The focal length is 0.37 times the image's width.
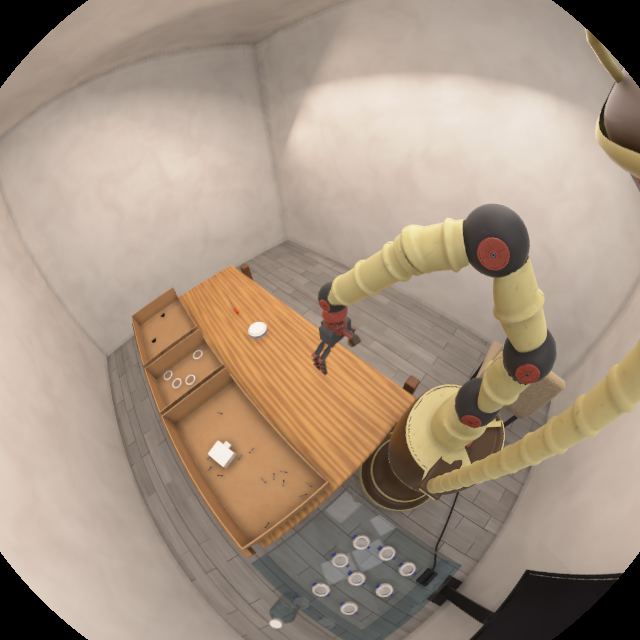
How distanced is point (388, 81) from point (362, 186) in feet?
3.52

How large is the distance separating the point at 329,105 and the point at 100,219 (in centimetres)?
255.9

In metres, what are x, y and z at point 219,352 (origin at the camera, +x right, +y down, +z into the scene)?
(-0.558, 0.180, 1.235)

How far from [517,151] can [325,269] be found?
7.935 feet

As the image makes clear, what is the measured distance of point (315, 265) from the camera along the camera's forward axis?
3.00 meters

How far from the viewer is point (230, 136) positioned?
209.2 centimetres

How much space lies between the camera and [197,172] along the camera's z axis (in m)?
2.10

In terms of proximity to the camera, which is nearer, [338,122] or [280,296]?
[338,122]

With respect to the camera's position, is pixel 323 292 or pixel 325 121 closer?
pixel 323 292

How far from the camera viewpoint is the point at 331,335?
65.9cm

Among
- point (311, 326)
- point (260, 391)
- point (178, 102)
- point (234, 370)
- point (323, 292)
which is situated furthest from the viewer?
point (178, 102)

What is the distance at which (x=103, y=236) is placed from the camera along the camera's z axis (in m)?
1.66

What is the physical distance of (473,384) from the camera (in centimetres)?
47.6

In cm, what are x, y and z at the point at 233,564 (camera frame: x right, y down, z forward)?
(-56.6, 159.9, 88.7)

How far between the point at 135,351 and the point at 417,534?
3.25 metres

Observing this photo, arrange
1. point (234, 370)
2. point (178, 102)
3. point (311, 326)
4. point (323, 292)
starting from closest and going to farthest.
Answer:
point (323, 292) < point (234, 370) < point (311, 326) < point (178, 102)

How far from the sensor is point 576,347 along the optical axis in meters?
1.13

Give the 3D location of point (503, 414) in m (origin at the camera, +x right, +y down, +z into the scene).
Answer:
(1.488, 0.766, 1.422)

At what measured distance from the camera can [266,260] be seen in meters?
3.22

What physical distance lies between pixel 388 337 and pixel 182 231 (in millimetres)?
2565

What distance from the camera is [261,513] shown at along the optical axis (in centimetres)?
66.8

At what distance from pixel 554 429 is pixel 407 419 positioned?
22.01 inches

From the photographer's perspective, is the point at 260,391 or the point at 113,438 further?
the point at 113,438
